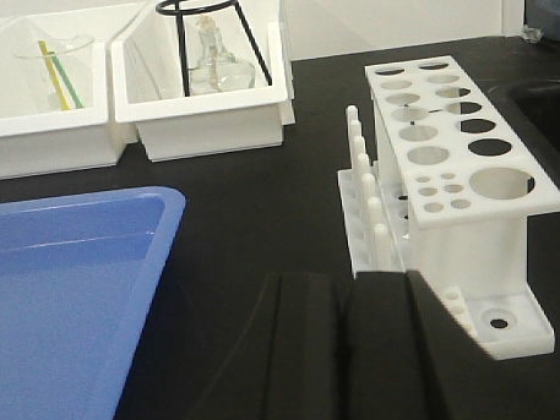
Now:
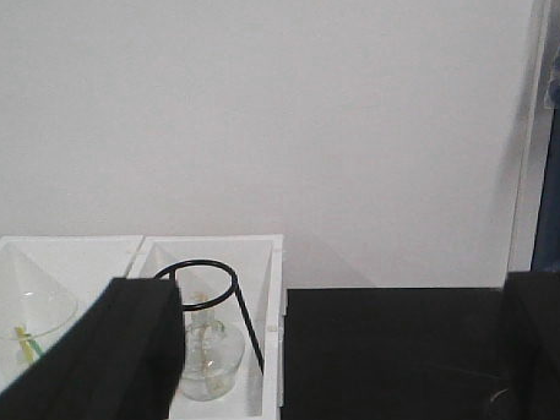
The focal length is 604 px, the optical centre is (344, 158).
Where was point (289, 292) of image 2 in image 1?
[293, 62]
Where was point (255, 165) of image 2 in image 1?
out of view
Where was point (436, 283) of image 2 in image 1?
[435, 38]
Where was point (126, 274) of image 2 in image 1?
[135, 20]
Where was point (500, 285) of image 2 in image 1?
[496, 33]
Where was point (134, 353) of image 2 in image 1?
on the gripper
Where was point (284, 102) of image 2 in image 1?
out of view
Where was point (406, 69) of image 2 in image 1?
out of view
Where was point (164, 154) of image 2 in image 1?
out of view
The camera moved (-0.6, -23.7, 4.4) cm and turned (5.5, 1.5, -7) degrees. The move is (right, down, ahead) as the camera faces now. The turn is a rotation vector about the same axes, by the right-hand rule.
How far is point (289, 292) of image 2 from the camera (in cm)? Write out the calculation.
Same point in image 1: (293, 62)
Lens distortion: small
With the camera's turn undone = (293, 62) rotated by (-5.5, -1.5, 7) degrees = (286, 114)
Parallax in y = 114 − 292 = -178 px
Pixels from centre = 114 − 158 = -44 px
Depth = (focal length × move down − pixels from centre × move ahead) ÷ parallax = (604 × (-23.7) − (-44) × 4.4) ÷ (-178) = (-14314.8 − (-193.6)) ÷ (-178) = -14121.2 ÷ (-178) = 79.3 cm
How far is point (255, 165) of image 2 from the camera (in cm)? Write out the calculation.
Same point in image 1: out of view, so can't triangulate
Depth by eye ≈ 73.1 cm
